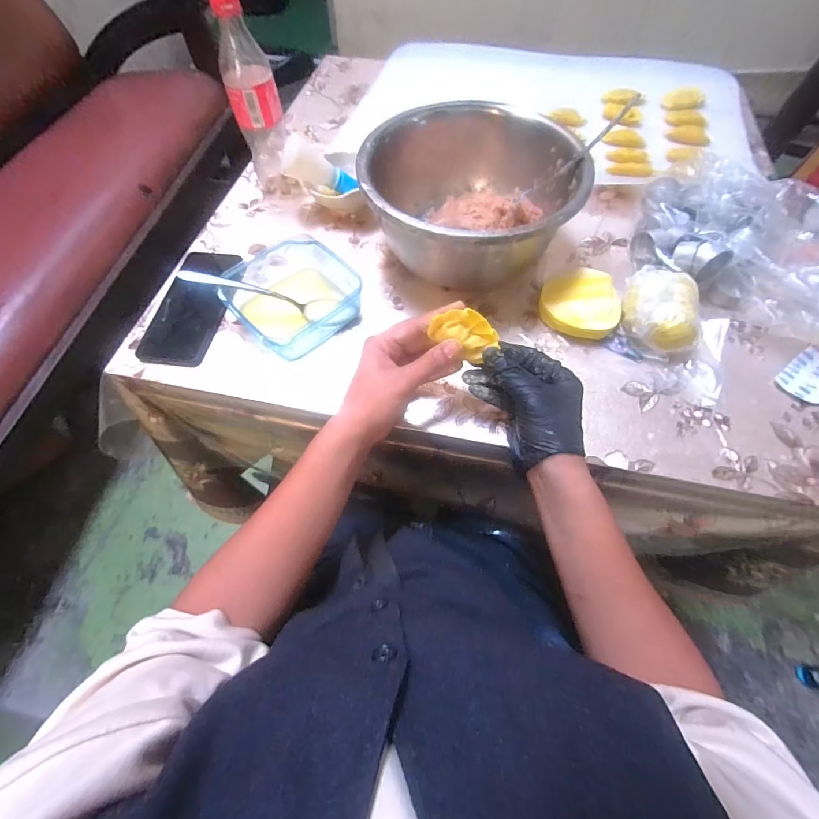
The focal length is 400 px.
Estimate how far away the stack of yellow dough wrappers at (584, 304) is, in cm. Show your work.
Opposite edges: (538, 304), (621, 304)
Actual size: about 9.6 cm
Size in the image = 621 - 538 = 83 px
Depth = focal length * actual size / size in the image = 400 * 9.6 / 83 = 46.3 cm
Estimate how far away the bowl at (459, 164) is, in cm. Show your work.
Opposite edges: (355, 171), (595, 173)
Actual size: about 28.4 cm
Size in the image = sqrt((595 - 355)^2 + (173 - 171)^2) = 240 px
Depth = focal length * actual size / size in the image = 400 * 28.4 / 240 = 47.3 cm
